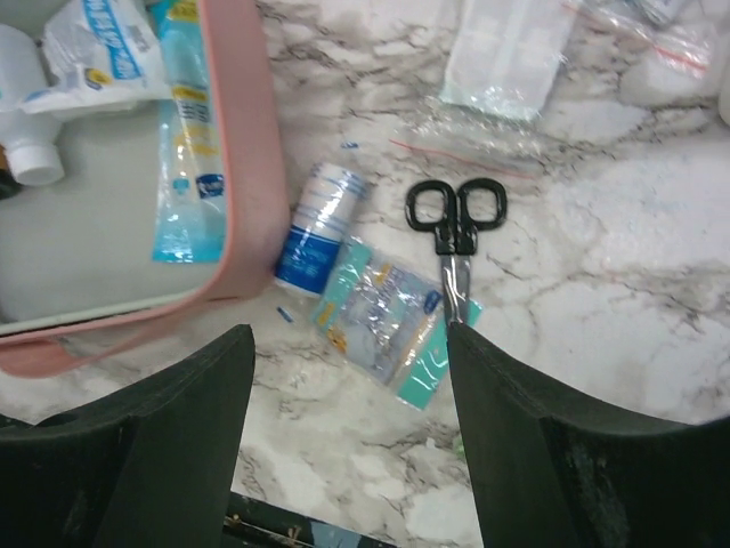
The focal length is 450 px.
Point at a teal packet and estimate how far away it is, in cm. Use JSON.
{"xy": [379, 313], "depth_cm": 27.9}
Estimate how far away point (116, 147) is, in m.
0.317
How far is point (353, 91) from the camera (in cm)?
29.5
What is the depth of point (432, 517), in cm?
28.7
